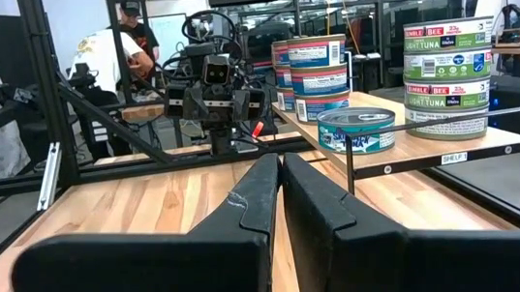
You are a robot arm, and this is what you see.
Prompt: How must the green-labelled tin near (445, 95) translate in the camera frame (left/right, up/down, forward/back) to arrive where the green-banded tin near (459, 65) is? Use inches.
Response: right by 0.6, up by 1.4 and back by 0.1

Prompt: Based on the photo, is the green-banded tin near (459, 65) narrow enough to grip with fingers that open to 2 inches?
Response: Yes.

